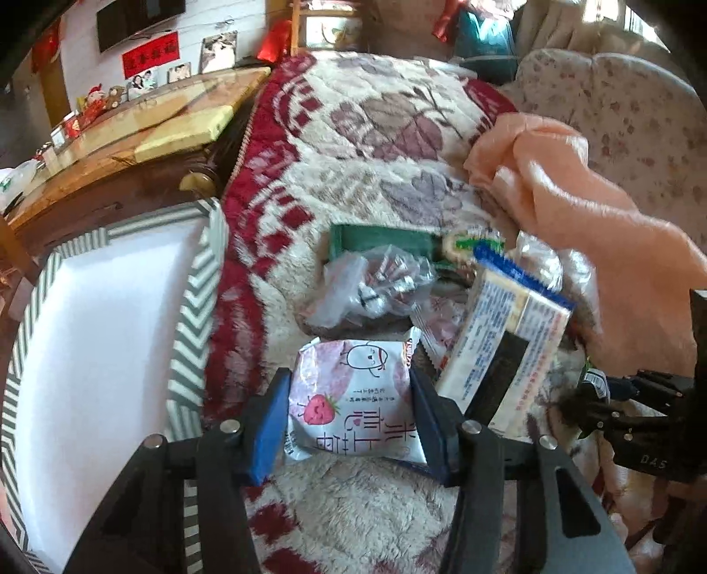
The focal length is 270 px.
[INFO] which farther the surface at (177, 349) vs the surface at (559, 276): surface at (559, 276)
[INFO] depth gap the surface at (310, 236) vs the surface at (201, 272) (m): 0.076
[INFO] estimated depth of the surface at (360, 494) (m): 0.123
